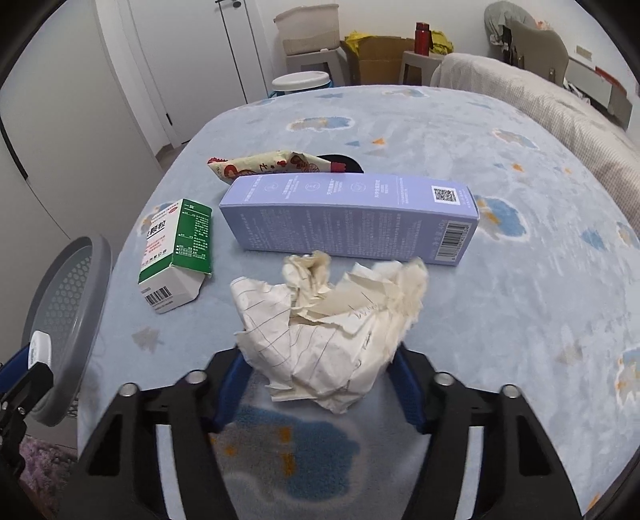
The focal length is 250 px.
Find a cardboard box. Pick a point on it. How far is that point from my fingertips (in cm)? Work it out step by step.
Where the fingertips would meet: at (322, 335), depth ≈ 12.9 cm
Cardboard box: at (372, 215), depth ≈ 12.5 cm
Forward = object depth - fingertip depth = 12.5 - 12.9 = -0.4 cm
Right of the fingertips ≈ 2.6 cm
Down from the fingertips ≈ -6.4 cm
Total distance = sqrt(forward^2 + right^2 + down^2) = sqrt((-0.4)^2 + 2.6^2 + (-6.4)^2) = 6.9 cm
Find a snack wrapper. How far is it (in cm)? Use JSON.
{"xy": [279, 161], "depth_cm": 15.5}
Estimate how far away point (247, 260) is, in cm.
16.8
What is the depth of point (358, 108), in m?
0.318
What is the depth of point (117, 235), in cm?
57.5
